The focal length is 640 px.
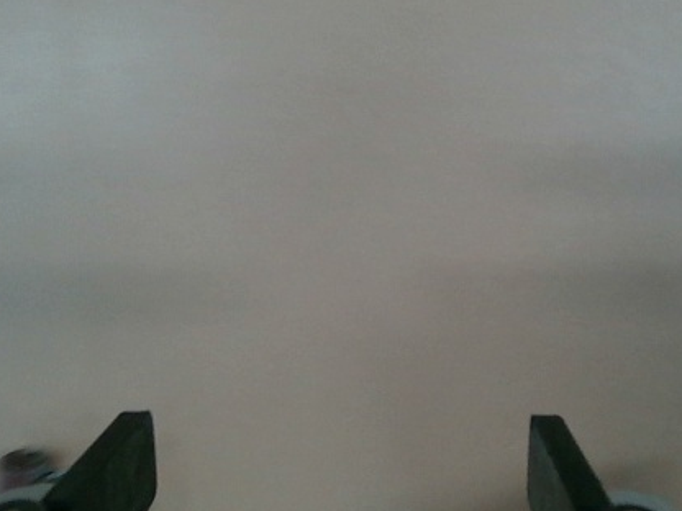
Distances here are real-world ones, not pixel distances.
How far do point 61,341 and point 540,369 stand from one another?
345mm

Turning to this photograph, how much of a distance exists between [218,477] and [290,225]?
199 millimetres

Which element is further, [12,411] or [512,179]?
[12,411]

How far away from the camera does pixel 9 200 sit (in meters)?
0.451

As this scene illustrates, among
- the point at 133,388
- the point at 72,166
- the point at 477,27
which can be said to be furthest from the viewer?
the point at 133,388

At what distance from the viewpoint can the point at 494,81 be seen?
16.38 inches

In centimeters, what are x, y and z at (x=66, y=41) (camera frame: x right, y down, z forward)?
(-18.3, -14.3, 42.5)

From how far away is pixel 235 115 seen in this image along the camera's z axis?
0.430 meters

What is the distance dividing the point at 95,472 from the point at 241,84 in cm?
33.6

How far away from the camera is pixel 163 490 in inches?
19.44

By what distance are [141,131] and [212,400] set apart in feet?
0.650

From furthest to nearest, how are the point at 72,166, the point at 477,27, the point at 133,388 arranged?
the point at 133,388
the point at 72,166
the point at 477,27

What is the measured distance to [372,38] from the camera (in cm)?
41.4

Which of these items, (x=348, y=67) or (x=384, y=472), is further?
(x=384, y=472)

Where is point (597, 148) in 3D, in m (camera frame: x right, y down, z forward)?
(0.177, -0.074, 0.422)

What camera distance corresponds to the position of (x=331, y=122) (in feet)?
1.403

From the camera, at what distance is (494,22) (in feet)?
1.337

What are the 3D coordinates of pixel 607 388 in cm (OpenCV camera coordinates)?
(19.5, 9.8, 46.0)

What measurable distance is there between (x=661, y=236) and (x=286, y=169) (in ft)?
0.877

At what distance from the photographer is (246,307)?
0.459m

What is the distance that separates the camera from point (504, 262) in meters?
0.443

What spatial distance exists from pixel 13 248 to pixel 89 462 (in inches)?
14.76

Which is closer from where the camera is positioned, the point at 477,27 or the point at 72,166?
the point at 477,27
